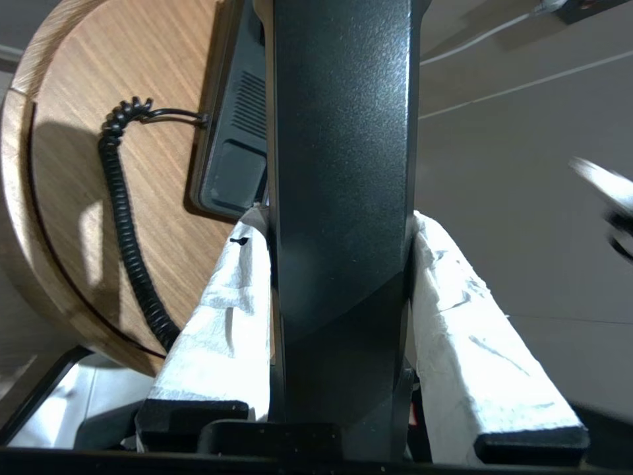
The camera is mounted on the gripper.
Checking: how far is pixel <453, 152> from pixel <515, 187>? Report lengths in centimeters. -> ~17.7 centimeters.
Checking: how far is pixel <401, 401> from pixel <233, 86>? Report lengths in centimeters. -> ~32.3 centimeters.
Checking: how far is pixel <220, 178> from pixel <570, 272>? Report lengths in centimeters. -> ~79.4 centimeters.
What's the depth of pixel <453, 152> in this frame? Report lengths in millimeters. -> ~1071 millimeters.
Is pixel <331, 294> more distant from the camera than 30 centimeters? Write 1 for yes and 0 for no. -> 0
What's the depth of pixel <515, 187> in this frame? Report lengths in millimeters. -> ~965 millimeters.
